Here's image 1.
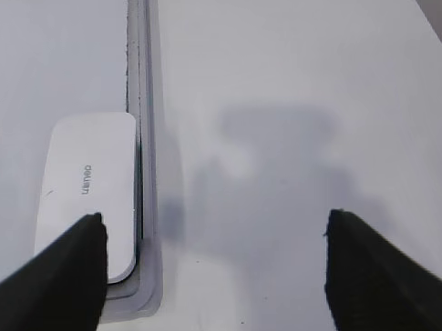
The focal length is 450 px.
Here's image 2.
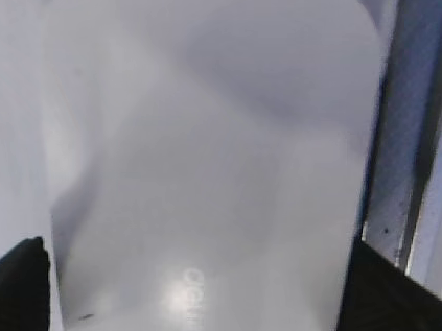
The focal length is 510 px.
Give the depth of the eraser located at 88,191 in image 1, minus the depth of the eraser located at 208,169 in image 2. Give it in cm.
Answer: 19.8
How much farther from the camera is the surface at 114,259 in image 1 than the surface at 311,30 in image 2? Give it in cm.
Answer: 18.4
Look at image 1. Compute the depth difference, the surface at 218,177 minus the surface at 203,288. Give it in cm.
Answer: 4.8
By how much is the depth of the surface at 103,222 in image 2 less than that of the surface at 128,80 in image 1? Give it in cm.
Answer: 29.6
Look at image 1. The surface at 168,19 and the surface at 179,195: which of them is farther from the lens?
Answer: surface at 168,19
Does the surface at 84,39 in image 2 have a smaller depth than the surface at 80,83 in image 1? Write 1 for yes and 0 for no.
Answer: 1
